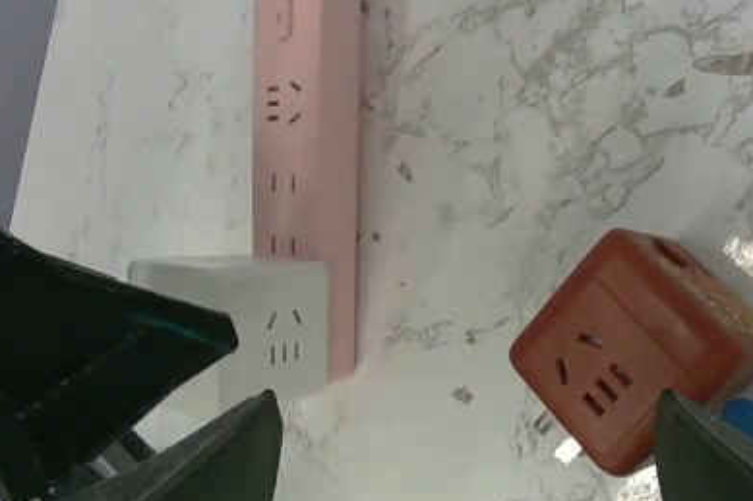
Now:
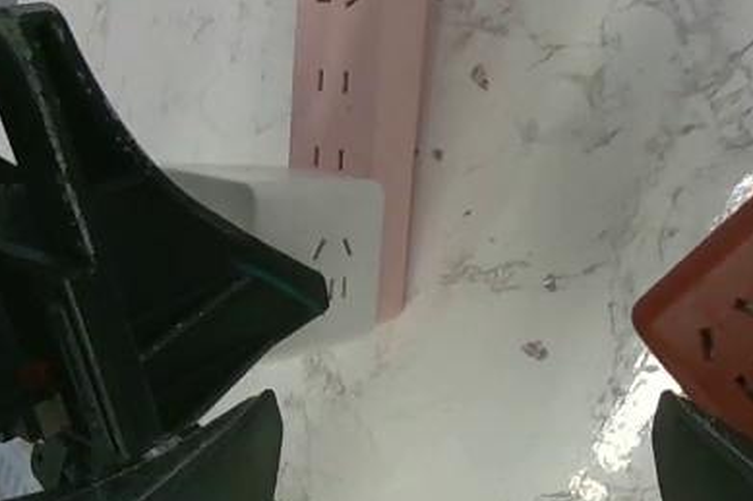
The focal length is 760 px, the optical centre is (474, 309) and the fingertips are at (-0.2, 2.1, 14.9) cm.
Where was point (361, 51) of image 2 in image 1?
[303, 158]
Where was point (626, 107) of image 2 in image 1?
[517, 188]
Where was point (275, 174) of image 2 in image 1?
[238, 261]
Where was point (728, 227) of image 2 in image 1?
[572, 279]
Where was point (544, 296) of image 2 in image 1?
[467, 349]
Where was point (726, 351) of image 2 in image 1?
[576, 375]
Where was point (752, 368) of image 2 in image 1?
[594, 387]
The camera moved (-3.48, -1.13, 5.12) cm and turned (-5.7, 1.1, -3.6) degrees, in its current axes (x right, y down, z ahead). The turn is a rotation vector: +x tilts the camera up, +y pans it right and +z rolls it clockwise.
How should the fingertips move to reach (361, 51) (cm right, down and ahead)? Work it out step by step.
Same point in image 1: (303, 158)
Lens distortion: small
Corrected for the turn = (303, 158) rotated by (5.7, -1.1, 3.6) degrees = (295, 65)
Disparity in x = 295 - 361 = -66 px
Pixels from centre = 295 - 474 = -179 px
Depth = (focal length * move right - pixels from centre * move ahead) / disparity = (760 * (-3.48) - (-179) * 5.12) / (-66) = (-2644.8 - (-916.48)) / (-66) = -1728.32 / (-66) = 26.2 cm
Right of the camera = (x - centre x) * depth / focal length = (361 - 474) * 26.2 / 760 = -3.9 cm
Down from the camera = (y - centre y) * depth / focal length = (51 - 309) * 26.2 / 760 = -8.9 cm
Offset = (right, down, depth) - fingertips = (-3.9, -8.9, 26.2) - (-0.2, 2.1, 14.9) = (-3.7, -11.0, 11.3) cm
Would closing now pinch that exact spot? no
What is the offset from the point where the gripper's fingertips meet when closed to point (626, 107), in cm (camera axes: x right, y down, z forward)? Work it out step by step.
Same point in image 1: (517, 188)
Lens distortion: small
Corrected for the turn = (517, 188) rotated by (5.7, -1.1, 3.6) degrees = (513, 112)
Disparity in x = 513 - 626 = -113 px
Pixels from centre = 513 - 474 = 39 px
Depth = (focal length * move right - pixels from centre * move ahead) / disparity = (760 * (-3.48) - 39 * 5.12) / (-113) = (-2644.8 - 199.68) / (-113) = -2844.48 / (-113) = 25.2 cm
Right of the camera = (x - centre x) * depth / focal length = (626 - 474) * 25.2 / 760 = 5.0 cm
Down from the camera = (y - centre y) * depth / focal length = (107 - 309) * 25.2 / 760 = -6.7 cm
Offset = (right, down, depth) - fingertips = (5.0, -6.7, 25.2) - (-0.2, 2.1, 14.9) = (5.2, -8.8, 10.3) cm
Would closing now pinch that exact spot? no
